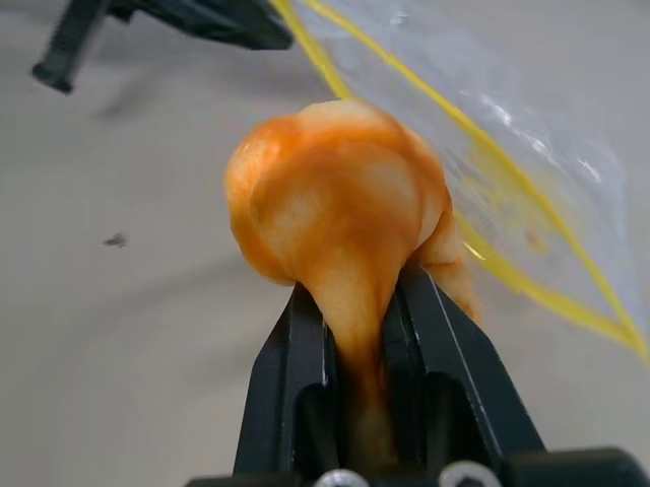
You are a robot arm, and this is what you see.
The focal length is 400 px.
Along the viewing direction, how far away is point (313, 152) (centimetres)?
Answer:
7 cm
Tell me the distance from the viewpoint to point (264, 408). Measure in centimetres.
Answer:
6 cm
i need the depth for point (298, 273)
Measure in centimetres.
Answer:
7 cm
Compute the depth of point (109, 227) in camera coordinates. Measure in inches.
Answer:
7 in
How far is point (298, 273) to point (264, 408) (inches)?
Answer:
1 in
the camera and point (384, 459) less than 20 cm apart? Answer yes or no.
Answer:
Yes
